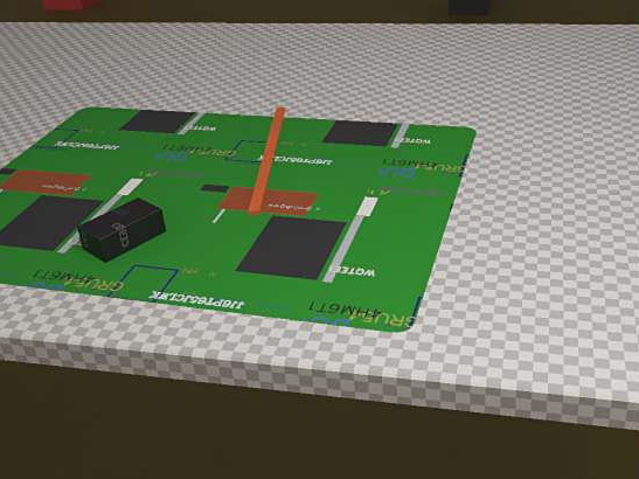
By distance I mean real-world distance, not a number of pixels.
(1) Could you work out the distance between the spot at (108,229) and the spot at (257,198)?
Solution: Approx. 16cm.
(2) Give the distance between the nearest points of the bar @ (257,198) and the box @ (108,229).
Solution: Approx. 8cm.
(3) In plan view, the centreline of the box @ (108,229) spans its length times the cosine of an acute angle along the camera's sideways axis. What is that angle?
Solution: Approx. 46°.
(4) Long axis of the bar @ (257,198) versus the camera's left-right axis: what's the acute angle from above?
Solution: Approx. 86°.
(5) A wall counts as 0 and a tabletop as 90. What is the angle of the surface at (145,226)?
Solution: Approx. 0°.
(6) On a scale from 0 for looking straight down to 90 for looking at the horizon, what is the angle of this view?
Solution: Approx. 58°.
